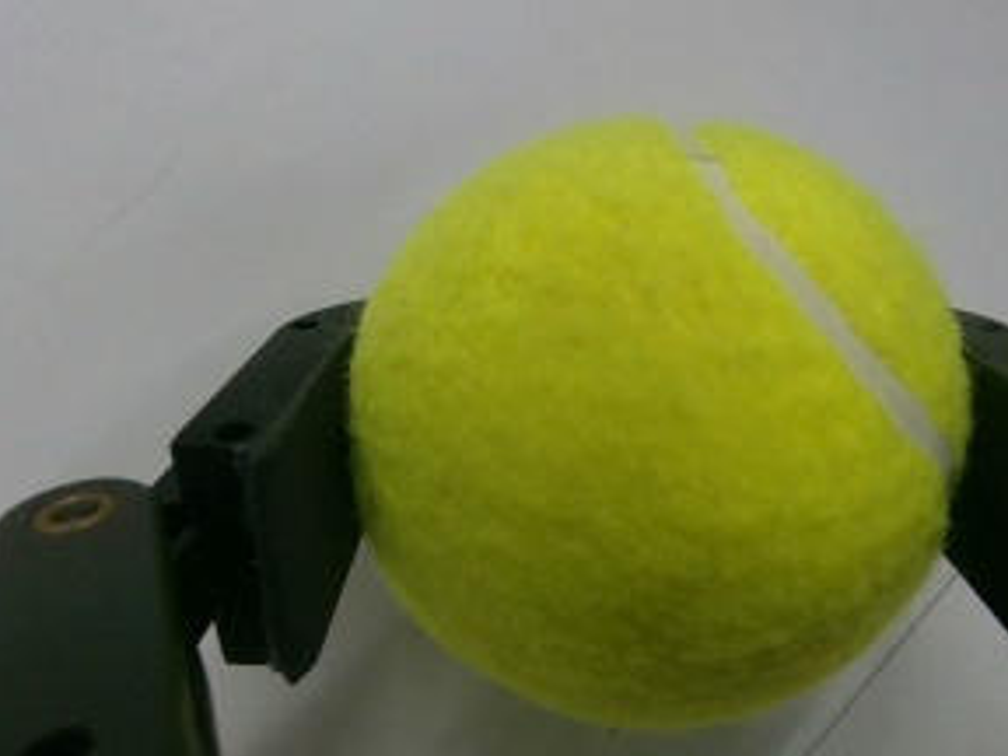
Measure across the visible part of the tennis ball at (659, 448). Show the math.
Real size: about 5.1 cm
Endpoints: (659, 124), (659, 726)
Apparent size = 726 - 124 = 602 px
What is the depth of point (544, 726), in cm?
10.3
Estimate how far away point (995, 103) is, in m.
0.18
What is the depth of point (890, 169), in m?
0.16
